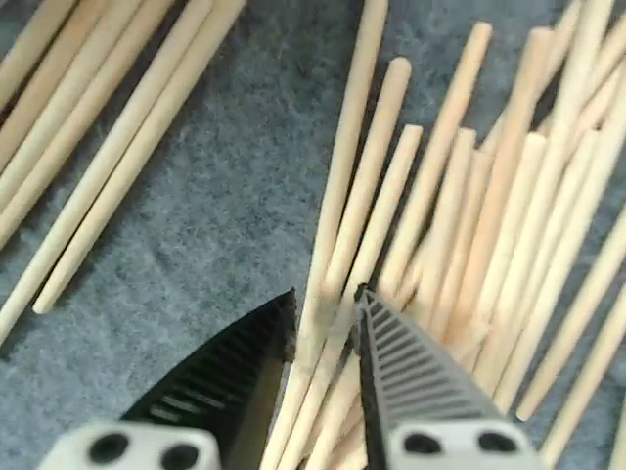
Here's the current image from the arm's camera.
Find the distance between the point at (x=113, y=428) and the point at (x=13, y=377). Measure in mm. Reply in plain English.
approx 108 mm
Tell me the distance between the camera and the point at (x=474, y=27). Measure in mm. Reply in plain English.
Roughly 105 mm.
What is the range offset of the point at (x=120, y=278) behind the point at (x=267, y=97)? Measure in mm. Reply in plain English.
Depth difference is 23 mm.
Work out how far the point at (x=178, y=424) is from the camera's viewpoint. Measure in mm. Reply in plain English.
Maybe 82 mm.
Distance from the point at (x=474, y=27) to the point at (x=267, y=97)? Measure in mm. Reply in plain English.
The distance is about 53 mm.
